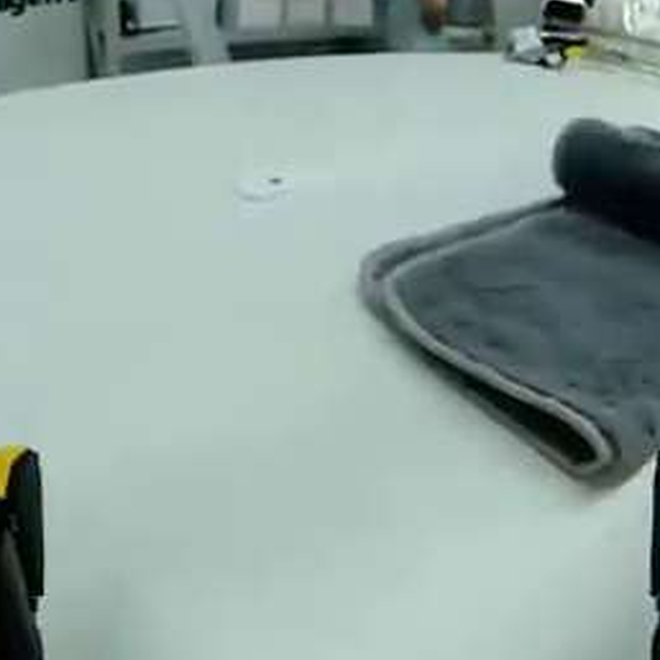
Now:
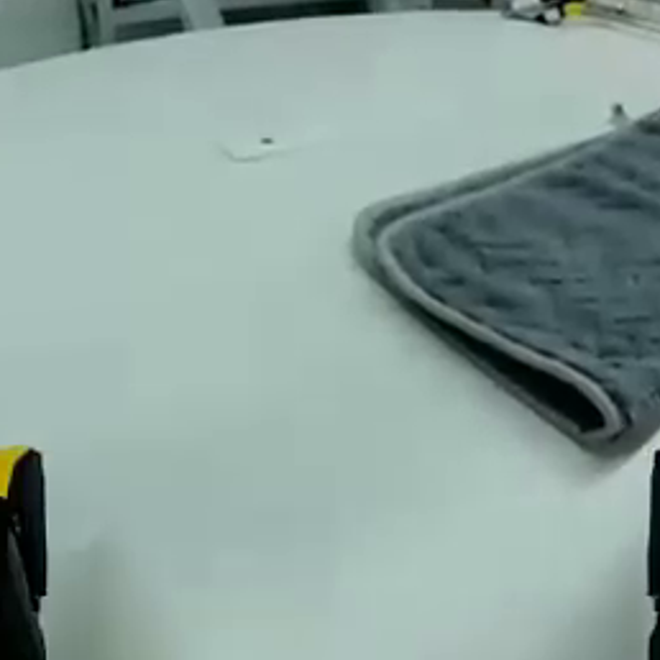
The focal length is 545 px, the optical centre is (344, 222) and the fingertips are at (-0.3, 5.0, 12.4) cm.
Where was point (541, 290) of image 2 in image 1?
[538, 332]
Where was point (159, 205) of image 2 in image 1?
[172, 239]
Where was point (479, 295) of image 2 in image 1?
[479, 336]
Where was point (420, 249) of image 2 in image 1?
[424, 291]
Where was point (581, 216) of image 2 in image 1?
[578, 261]
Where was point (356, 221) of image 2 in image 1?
[362, 263]
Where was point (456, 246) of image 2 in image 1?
[458, 289]
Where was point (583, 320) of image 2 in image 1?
[577, 361]
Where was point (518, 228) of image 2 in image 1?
[517, 273]
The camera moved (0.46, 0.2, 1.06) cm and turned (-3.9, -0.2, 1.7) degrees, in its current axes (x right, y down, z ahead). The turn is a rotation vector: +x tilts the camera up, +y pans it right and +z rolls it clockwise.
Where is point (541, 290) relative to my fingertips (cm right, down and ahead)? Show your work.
Same point in image 1: (538, 332)
Lens distortion: too large to triangulate
Estimated depth ≈ 22.0 cm
Right of the camera ≈ 8.3 cm
Down from the camera ≈ 2.9 cm
Offset = (right, down, depth) - fingertips = (8.3, 2.9, 22.0) - (-0.3, 5.0, 12.4) = (8.6, -2.1, 9.6) cm
Between the fingers? no
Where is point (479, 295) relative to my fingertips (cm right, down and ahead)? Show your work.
Same point in image 1: (479, 336)
Lens distortion: small
With the camera's turn undone = (479, 336) rotated by (3.9, 0.2, -1.7) degrees = (482, 294)
Parallax in x = 482 - 479 = 3 px, too small to triangulate
Estimated depth ≈ 21.8 cm
Right of the camera = (x - centre x) × depth / focal length = (479 - 344) × 21.8 / 545 = 5.4 cm
Down from the camera = (y - centre y) × depth / focal length = (295 - 222) × 21.8 / 545 = 2.9 cm
Offset = (right, down, depth) - fingertips = (5.4, 2.9, 21.8) - (-0.3, 5.0, 12.4) = (5.7, -2.1, 9.4) cm
Between the fingers? no
